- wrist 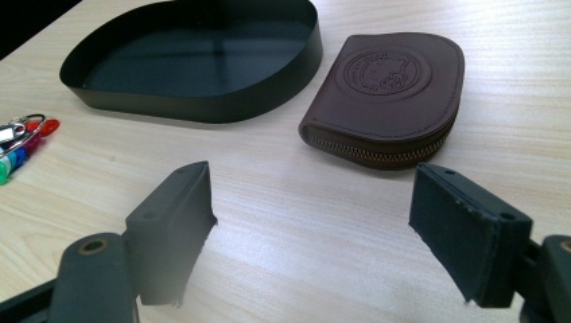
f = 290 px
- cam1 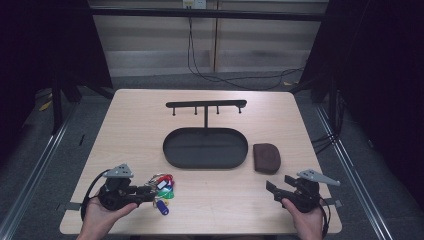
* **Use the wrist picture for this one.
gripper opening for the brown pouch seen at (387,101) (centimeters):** 8.5
